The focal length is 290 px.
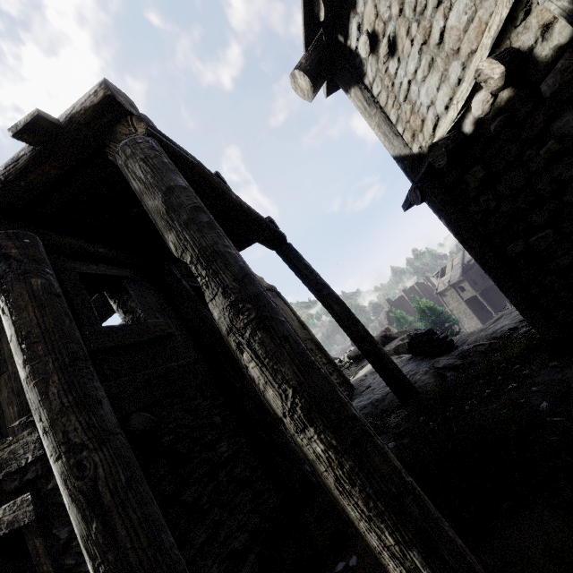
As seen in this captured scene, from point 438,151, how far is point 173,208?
3212mm

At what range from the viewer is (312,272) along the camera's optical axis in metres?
6.65

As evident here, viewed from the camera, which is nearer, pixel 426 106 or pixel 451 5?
pixel 451 5

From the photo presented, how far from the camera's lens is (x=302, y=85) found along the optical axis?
16.6ft

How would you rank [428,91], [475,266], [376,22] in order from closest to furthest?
[428,91], [376,22], [475,266]

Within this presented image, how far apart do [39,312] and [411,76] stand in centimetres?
520

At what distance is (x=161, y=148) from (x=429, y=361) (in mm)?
8487

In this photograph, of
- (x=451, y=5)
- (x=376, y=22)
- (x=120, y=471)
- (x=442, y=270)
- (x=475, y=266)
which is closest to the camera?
(x=120, y=471)

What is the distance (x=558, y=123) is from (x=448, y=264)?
4961cm

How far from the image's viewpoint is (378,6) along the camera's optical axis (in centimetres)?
373

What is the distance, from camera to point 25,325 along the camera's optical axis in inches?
109

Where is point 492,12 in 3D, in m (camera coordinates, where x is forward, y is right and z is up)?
(2.57, 1.85, 2.46)

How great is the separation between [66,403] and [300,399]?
7.21 ft

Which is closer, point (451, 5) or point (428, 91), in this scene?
point (451, 5)

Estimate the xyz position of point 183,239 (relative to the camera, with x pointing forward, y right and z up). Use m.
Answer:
(2.22, -0.80, 0.36)

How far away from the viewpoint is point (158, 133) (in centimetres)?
297

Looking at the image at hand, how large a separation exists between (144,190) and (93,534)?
273cm

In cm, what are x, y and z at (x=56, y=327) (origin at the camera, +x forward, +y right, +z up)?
(287, -230, -41)

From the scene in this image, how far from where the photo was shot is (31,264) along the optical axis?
3.13 meters

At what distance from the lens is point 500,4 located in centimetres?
241

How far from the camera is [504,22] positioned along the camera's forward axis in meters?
2.47

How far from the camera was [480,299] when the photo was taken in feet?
131
